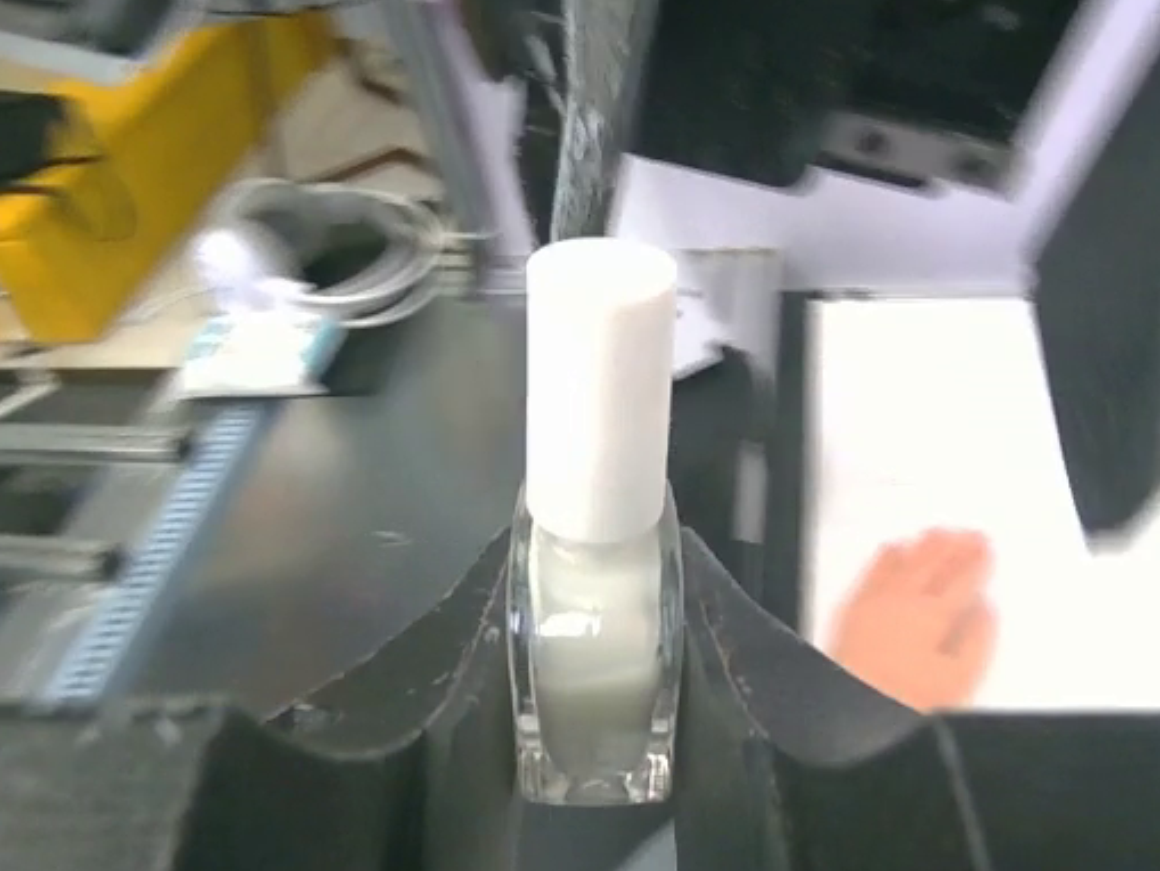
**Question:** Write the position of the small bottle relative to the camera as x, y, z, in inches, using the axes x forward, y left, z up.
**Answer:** 4.0, 0.0, -0.7

